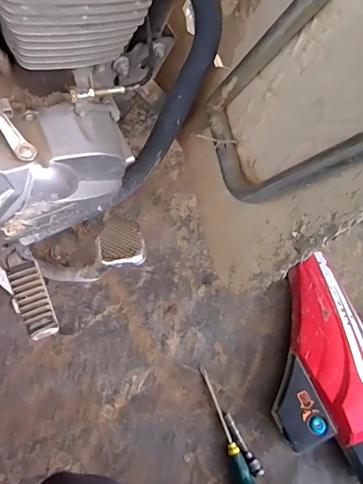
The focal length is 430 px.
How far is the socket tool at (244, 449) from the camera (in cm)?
75.8
